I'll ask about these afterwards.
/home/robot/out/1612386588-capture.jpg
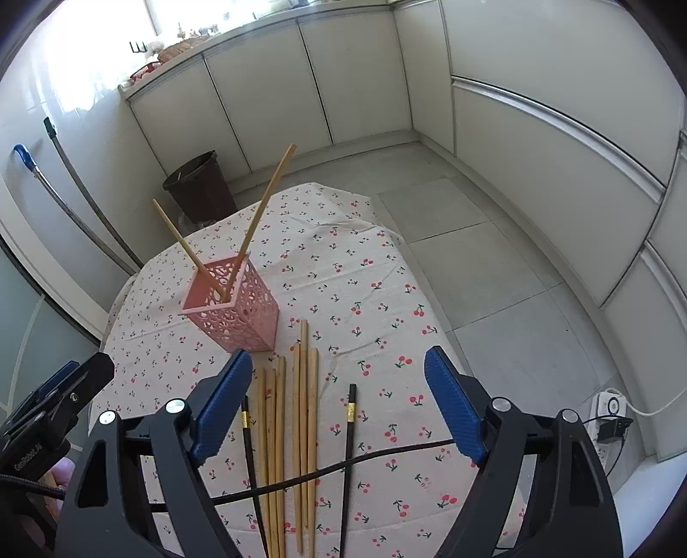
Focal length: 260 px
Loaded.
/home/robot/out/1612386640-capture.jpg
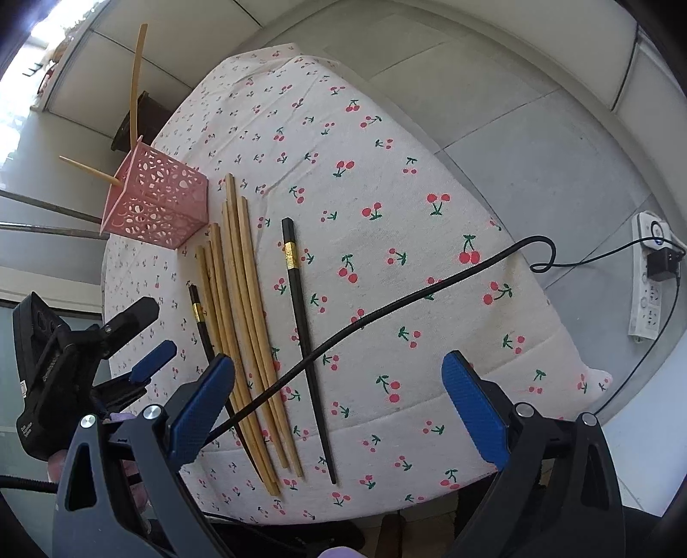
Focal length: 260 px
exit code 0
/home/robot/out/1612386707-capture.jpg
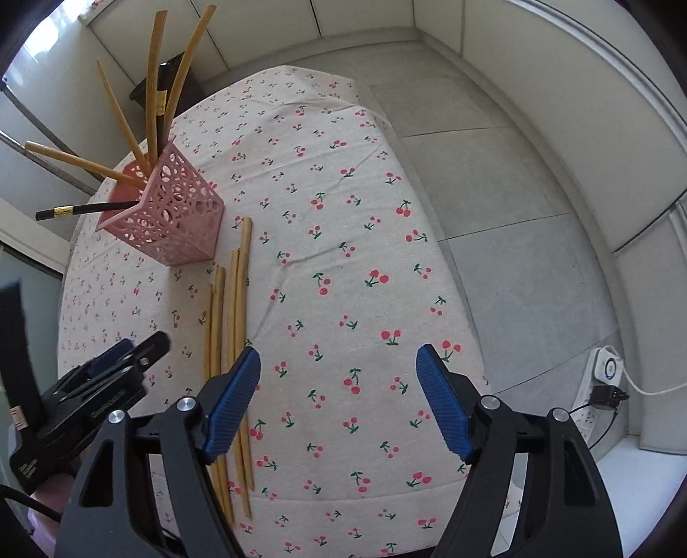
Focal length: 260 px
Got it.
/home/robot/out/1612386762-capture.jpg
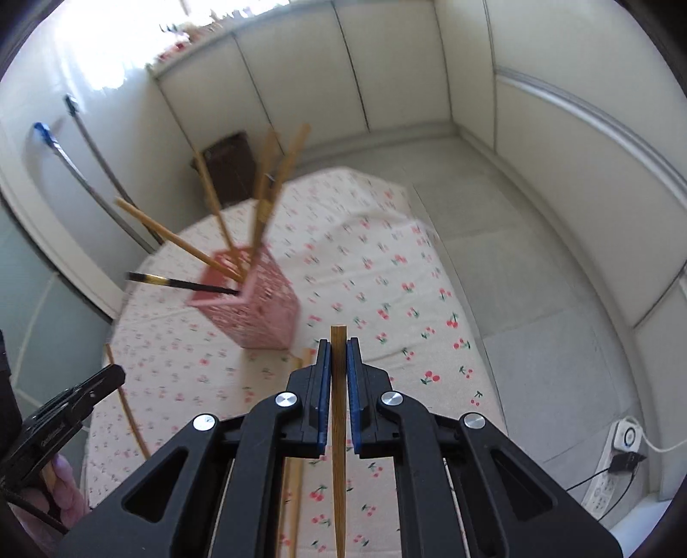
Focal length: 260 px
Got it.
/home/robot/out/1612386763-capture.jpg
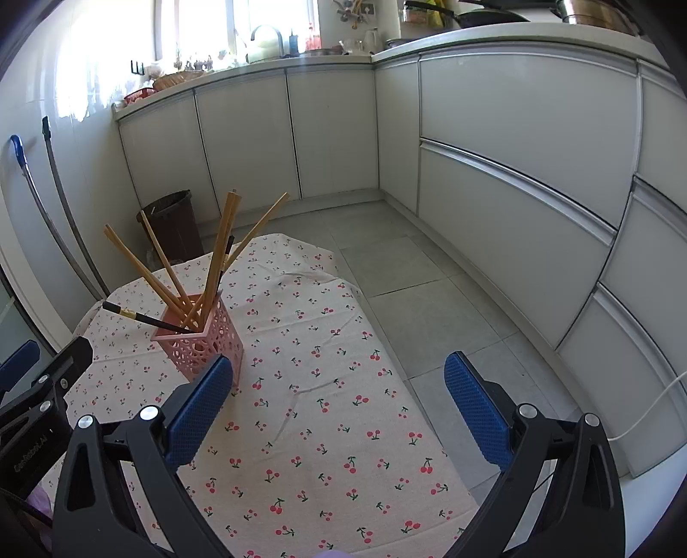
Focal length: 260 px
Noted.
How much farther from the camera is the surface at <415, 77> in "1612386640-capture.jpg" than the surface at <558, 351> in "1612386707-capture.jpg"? 9.1 cm
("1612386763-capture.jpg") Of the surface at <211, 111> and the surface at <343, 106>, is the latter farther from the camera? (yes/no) yes
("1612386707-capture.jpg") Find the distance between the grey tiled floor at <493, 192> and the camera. about 48.5 cm
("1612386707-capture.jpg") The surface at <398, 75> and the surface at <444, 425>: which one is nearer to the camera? the surface at <444, 425>
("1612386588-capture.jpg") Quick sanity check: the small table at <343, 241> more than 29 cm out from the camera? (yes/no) yes
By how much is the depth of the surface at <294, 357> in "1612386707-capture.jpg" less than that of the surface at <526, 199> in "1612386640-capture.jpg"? 14.9 cm
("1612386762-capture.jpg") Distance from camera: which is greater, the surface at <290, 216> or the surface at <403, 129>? the surface at <403, 129>
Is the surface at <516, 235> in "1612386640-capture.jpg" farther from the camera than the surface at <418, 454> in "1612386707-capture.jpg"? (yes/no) yes
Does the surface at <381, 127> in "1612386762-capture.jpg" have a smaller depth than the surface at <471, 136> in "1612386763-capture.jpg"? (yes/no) no
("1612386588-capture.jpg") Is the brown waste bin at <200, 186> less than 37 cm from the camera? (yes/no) no
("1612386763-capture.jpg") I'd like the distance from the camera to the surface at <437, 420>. about 48.4 cm
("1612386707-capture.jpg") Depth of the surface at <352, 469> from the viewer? about 15.7 cm
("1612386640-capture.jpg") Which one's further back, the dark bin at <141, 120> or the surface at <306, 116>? the dark bin at <141, 120>
